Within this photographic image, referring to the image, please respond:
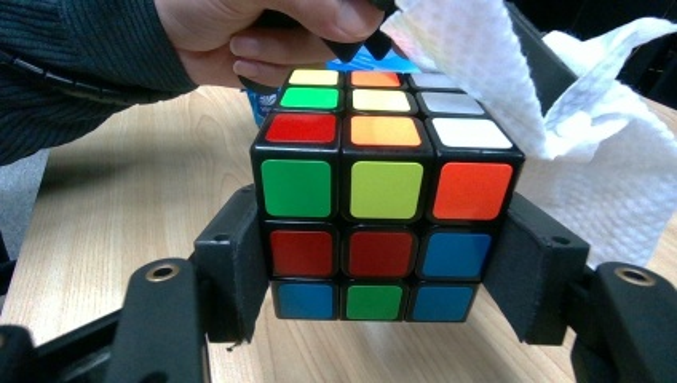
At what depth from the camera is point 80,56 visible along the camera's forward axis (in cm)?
16.5

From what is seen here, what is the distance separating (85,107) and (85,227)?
76 millimetres

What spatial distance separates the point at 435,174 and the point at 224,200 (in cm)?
19.3

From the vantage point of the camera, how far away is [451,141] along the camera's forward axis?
0.08 meters

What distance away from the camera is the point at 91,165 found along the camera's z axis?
0.26 m

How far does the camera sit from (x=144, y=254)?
202 mm

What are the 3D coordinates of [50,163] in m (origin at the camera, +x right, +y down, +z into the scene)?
(-0.220, -0.022, 0.263)

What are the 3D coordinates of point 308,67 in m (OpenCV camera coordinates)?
(-0.014, -0.062, 0.171)

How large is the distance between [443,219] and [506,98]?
0.05 meters

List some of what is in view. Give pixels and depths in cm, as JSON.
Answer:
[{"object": "tissue", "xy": [561, 120], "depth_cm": 12.1}, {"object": "scrambled puzzle cube", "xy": [384, 209], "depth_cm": 8.0}]

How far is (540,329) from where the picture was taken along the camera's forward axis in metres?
0.07

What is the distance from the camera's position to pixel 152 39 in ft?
0.53

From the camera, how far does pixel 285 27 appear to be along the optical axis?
0.16 metres

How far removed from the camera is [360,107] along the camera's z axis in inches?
3.47

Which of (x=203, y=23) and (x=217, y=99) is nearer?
(x=203, y=23)

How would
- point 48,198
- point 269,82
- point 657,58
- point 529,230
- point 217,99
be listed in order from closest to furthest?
1. point 529,230
2. point 269,82
3. point 48,198
4. point 217,99
5. point 657,58

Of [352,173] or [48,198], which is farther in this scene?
[48,198]

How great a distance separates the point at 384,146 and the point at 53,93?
0.20 m
